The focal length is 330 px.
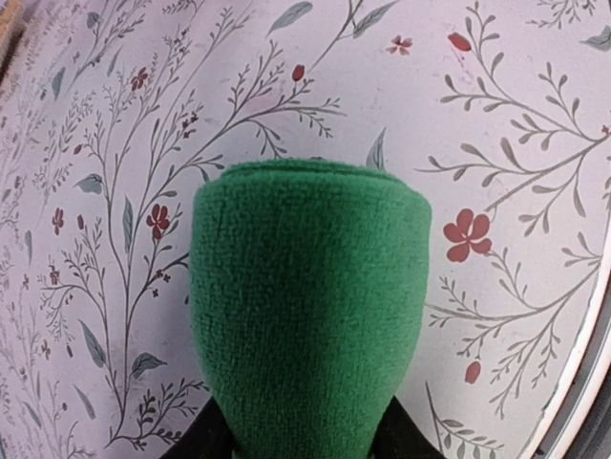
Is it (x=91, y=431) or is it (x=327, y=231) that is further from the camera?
(x=91, y=431)

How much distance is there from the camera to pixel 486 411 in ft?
0.30

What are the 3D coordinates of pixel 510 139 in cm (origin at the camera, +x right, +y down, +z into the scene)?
(7.7, -3.2, 10.0)

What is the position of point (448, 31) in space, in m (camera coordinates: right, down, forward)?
(0.061, -0.081, 0.110)

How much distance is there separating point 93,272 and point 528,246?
206 mm

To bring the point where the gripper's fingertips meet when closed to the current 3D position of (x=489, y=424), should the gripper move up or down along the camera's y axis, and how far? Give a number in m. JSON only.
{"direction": "down", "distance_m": 0.022}

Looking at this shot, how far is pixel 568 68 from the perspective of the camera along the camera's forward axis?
93mm

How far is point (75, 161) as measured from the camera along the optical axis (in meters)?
0.17

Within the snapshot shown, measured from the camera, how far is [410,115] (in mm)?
113

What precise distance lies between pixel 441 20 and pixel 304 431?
15.2 cm

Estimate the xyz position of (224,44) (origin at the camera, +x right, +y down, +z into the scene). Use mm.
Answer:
(-39, -90, 142)

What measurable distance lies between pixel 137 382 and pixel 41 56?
0.31m

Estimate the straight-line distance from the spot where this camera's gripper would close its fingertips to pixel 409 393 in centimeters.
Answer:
4.0

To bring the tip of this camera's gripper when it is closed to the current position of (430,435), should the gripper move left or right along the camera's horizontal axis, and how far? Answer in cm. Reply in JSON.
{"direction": "right", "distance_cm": 4.7}

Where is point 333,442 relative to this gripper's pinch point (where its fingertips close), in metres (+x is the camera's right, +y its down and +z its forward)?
(0.006, -0.006, -0.036)

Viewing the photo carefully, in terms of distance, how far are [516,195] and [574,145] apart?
3.5 centimetres

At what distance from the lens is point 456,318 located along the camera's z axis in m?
0.10

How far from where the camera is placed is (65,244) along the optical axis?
0.544ft

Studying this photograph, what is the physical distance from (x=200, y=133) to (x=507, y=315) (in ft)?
0.48

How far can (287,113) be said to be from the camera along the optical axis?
128 mm

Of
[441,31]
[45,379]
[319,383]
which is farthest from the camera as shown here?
[45,379]

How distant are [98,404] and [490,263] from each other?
214mm

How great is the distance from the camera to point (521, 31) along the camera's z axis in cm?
10.0

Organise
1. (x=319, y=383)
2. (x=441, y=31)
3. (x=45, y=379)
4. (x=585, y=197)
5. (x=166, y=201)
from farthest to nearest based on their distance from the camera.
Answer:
(x=45, y=379) → (x=166, y=201) → (x=441, y=31) → (x=585, y=197) → (x=319, y=383)

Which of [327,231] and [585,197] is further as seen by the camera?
[585,197]

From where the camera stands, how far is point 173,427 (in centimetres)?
13.1

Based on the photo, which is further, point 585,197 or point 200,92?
point 200,92
